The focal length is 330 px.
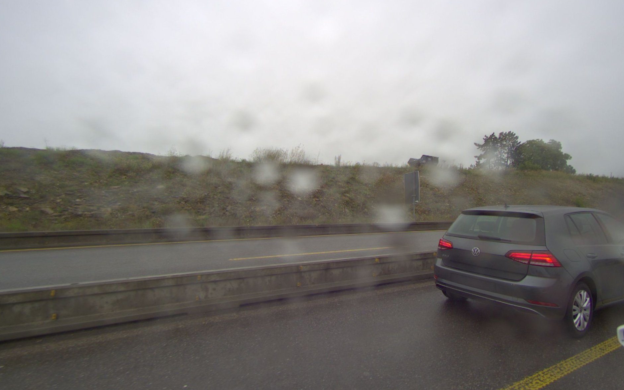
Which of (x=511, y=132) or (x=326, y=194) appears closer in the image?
(x=326, y=194)

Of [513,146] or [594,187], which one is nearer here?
[594,187]

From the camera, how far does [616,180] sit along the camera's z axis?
57.6 meters

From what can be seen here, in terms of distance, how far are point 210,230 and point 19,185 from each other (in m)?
11.2

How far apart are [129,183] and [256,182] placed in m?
7.72

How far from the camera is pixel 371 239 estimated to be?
11650 millimetres

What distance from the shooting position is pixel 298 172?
2629 cm

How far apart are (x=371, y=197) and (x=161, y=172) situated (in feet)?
50.3

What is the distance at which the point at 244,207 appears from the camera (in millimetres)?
19841

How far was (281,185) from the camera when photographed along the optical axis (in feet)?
77.4

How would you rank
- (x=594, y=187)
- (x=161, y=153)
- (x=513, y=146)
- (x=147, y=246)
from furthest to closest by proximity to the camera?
(x=513, y=146), (x=594, y=187), (x=161, y=153), (x=147, y=246)

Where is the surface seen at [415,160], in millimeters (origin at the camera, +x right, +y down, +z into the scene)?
(12599, -3995, 39731)

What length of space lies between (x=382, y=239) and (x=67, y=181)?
16.5 metres

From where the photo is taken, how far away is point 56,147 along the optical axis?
64.3ft

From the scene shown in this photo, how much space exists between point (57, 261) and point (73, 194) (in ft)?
37.8

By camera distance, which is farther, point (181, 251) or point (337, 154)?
point (337, 154)

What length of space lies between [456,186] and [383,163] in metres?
7.89

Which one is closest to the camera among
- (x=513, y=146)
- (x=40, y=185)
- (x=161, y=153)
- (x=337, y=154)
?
(x=40, y=185)

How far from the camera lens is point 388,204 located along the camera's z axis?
1012 inches

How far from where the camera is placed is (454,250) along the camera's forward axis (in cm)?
380

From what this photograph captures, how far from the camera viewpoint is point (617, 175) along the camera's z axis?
60.0 meters

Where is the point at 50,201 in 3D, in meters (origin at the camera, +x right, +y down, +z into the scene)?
(-12.59, 0.29, 15.89)

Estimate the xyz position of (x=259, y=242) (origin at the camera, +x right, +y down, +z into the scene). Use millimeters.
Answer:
(-1685, 1476, 10614)
